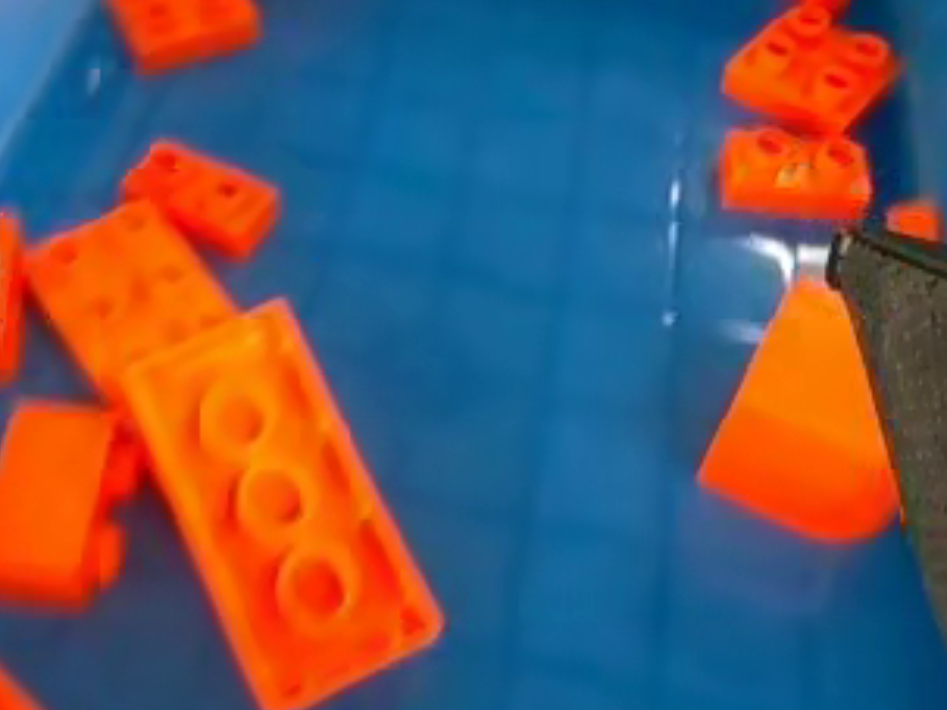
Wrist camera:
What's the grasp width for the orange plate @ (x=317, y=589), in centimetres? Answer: roughly 3.0 centimetres
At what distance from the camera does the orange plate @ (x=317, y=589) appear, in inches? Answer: I'd say 7.8 inches.
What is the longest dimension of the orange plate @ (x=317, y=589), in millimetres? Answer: Somewhere around 61 millimetres.
